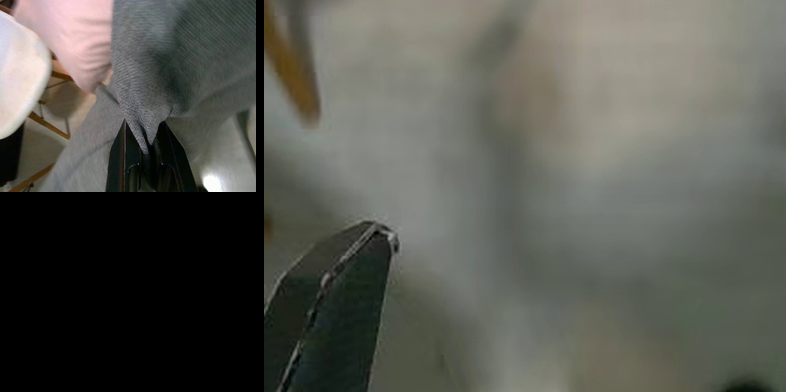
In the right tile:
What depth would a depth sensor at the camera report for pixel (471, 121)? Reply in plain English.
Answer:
The range from the camera to pixel (471, 121) is 70.8 cm.
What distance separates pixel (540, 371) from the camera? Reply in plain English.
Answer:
The camera is separated from pixel (540, 371) by 68.3 cm.
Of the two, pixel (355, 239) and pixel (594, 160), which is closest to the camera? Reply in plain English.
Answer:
Comparing pixel (355, 239) with pixel (594, 160), the nearer to the camera is pixel (355, 239).
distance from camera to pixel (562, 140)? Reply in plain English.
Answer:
In this image, the depth of pixel (562, 140) is roughly 69.0 cm.
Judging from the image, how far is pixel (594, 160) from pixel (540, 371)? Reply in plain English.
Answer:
Going straight from pixel (594, 160) to pixel (540, 371) covers 20.4 cm.
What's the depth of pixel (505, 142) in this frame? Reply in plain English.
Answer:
Pixel (505, 142) lies at roughly 69.5 cm from the camera.
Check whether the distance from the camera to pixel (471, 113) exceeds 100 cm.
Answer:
no
